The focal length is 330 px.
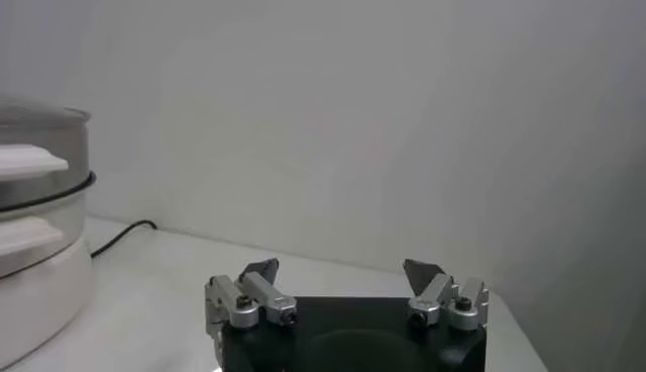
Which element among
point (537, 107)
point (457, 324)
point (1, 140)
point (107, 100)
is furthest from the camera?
point (107, 100)

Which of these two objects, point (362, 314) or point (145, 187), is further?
point (145, 187)

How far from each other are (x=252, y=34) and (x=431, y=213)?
1.326ft

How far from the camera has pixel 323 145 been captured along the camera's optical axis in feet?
1.767

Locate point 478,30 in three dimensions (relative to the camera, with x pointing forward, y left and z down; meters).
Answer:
(0.463, -0.215, -0.221)

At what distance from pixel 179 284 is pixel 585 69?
63.6 centimetres

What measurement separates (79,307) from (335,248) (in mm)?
360

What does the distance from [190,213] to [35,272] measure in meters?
0.317

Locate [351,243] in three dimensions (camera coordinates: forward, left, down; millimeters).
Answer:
(567, -43, 95)

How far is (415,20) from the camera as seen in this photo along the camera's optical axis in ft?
1.558

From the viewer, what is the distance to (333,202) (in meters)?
0.557

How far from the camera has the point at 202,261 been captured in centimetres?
53.3

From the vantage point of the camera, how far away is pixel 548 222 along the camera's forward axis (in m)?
0.503

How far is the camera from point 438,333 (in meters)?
0.142

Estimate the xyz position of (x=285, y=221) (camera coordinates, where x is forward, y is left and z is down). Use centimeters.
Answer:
(58.1, 7.3, 6.0)

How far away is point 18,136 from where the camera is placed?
26.3 centimetres

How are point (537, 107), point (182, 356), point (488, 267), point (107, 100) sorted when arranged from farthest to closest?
point (107, 100), point (488, 267), point (537, 107), point (182, 356)

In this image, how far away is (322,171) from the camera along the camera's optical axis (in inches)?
21.60

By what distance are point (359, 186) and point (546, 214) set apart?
0.944ft

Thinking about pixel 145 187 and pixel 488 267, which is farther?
pixel 145 187

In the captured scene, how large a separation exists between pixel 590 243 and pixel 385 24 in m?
0.452

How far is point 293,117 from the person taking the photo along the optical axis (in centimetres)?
53.9

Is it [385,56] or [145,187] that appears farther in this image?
[145,187]
